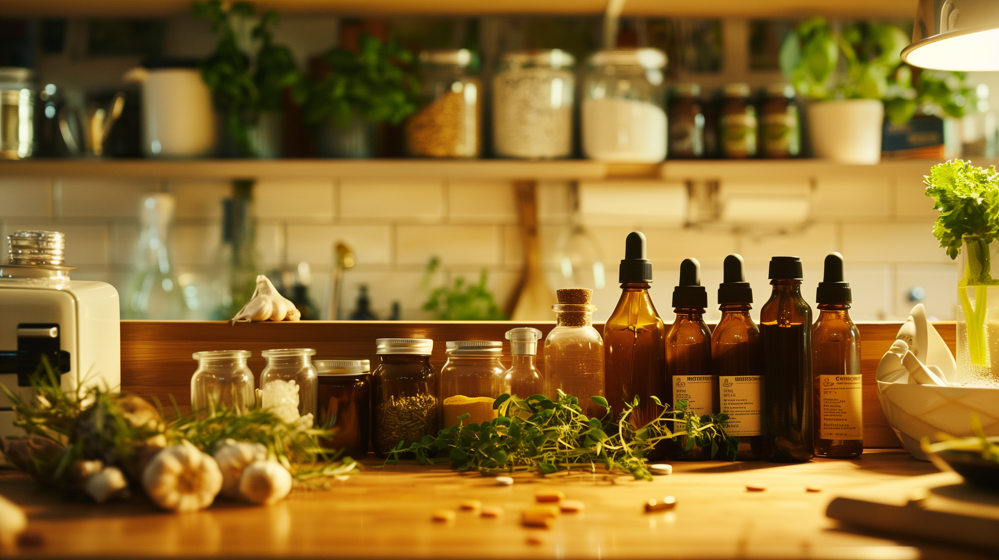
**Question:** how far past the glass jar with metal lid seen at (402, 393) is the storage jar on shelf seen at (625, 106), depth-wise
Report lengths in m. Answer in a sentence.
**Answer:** In this image, the storage jar on shelf seen at (625, 106) is behind the glass jar with metal lid seen at (402, 393) by roughly 0.53 m.

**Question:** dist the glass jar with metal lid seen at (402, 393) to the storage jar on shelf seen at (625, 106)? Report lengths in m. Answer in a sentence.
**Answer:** The real-world distance between the glass jar with metal lid seen at (402, 393) and the storage jar on shelf seen at (625, 106) is approximately 0.65 m.

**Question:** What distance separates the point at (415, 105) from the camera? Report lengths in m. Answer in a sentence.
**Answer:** The camera's distance to the point at (415, 105) comes out to 1.25 m.

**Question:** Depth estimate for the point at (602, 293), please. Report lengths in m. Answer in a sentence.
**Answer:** From where the picture was taken, the point at (602, 293) is about 1.38 m away.

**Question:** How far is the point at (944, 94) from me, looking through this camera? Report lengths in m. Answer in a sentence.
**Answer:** Along the camera's viewing axis, the point at (944, 94) is 1.30 m out.

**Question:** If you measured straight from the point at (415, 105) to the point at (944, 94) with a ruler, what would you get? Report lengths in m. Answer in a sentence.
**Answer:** The point at (415, 105) and the point at (944, 94) are 0.68 m apart.

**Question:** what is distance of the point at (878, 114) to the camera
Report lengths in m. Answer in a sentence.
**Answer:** The image puts the point at (878, 114) at a depth of 1.28 m.

